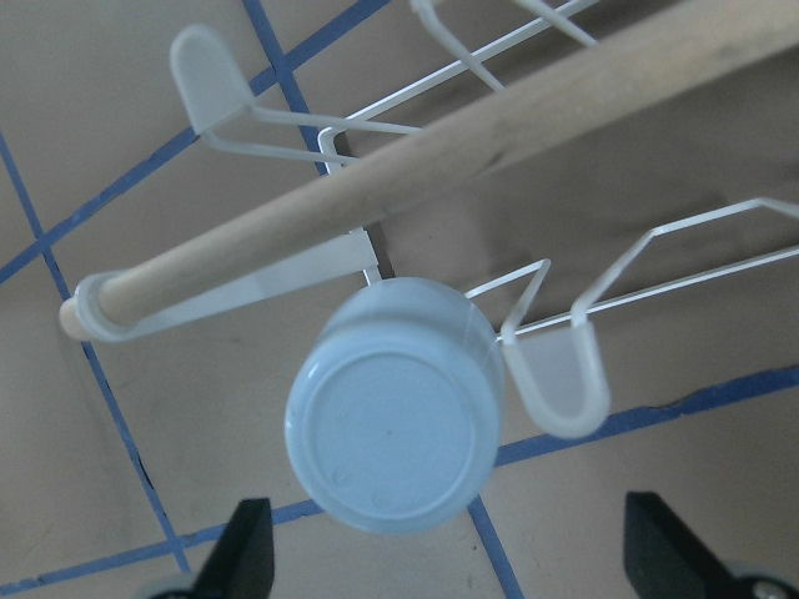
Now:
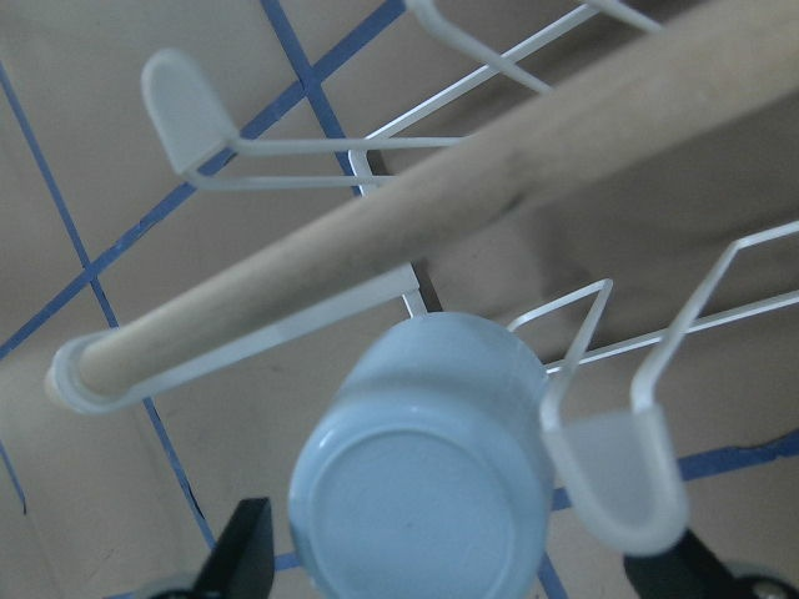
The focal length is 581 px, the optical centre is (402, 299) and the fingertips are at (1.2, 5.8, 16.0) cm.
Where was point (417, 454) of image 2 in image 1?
[396, 373]
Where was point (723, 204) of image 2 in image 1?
[643, 197]
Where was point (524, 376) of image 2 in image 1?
[478, 327]
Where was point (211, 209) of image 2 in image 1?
[175, 185]
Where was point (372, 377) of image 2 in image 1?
[354, 317]
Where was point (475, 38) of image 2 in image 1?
[455, 37]
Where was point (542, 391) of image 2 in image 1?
[493, 340]
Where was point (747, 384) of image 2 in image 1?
[658, 353]
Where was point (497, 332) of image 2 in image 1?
[454, 293]
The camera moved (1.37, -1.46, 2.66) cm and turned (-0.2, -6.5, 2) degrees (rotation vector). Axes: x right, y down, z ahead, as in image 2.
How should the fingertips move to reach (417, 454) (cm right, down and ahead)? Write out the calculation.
Match in image 1: (396, 373)
Lens distortion: small
With the camera's turn undone = (396, 373) rotated by (0.2, 6.5, -2) degrees = (465, 370)
Disparity in y = 370 - 454 = -84 px
Pixels from centre = 370 - 299 = 71 px
Depth = (focal length × move down - pixels from centre × move ahead) / disparity = (581 × (-1.46) - 71 × 2.66) / (-84) = (-848.26 - 188.86) / (-84) = -1037.12 / (-84) = 12.3 cm
Right of the camera = (x - centre x) × depth / focal length = (417 - 402) × 12.3 / 581 = 0.3 cm
Down from the camera = (y - centre y) × depth / focal length = (454 - 299) × 12.3 / 581 = 3.3 cm
From the fingertips = (right, down, depth) - fingertips = (0.3, 3.3, 12.3) - (1.2, 5.8, 16.0) = (-0.9, -2.5, -3.7) cm
Between the fingers? no
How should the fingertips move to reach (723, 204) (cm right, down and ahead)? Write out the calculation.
Match in image 1: (643, 197)
Lens distortion: small
With the camera's turn undone = (643, 197) rotated by (0.2, 6.5, -2) degrees = (721, 179)
Disparity in y = 179 - 204 = -25 px
Pixels from centre = 179 - 299 = -120 px
Depth = (focal length × move down - pixels from centre × move ahead) / disparity = (581 × (-1.46) - (-120) × 2.66) / (-25) = (-848.26 - (-319.2)) / (-25) = -529.06 / (-25) = 21.2 cm
Right of the camera = (x - centre x) × depth / focal length = (723 - 402) × 21.2 / 581 = 11.7 cm
Down from the camera = (y - centre y) × depth / focal length = (204 - 299) × 21.2 / 581 = -3.5 cm
From the fingertips = (right, down, depth) - fingertips = (11.7, -3.5, 21.2) - (1.2, 5.8, 16.0) = (10.5, -9.3, 5.2) cm
Between the fingers? no
